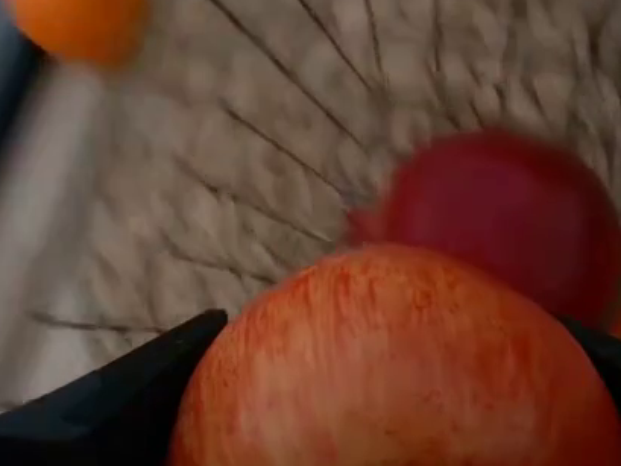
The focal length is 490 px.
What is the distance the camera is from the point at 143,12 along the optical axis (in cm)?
30.5

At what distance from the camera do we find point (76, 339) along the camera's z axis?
0.289 metres

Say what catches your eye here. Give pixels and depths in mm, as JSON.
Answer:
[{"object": "red apple", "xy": [401, 384], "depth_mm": 70}]

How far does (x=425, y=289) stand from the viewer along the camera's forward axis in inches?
2.99

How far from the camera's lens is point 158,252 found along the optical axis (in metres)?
0.272

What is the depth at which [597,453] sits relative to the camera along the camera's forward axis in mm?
65

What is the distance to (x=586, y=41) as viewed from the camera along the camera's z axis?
216 millimetres

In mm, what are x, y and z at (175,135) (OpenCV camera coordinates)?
(-75, -54, 282)

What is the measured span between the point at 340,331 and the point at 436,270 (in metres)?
0.019

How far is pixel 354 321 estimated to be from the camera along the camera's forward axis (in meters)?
0.074

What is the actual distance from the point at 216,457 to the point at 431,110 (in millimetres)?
200

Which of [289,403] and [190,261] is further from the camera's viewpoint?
[190,261]

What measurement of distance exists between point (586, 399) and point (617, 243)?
113 millimetres

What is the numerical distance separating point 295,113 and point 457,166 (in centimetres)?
11.9

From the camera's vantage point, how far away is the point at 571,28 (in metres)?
0.219

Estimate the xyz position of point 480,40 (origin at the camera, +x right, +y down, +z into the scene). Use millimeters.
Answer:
(81, -92, 233)

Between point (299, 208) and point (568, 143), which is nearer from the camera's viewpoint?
point (568, 143)
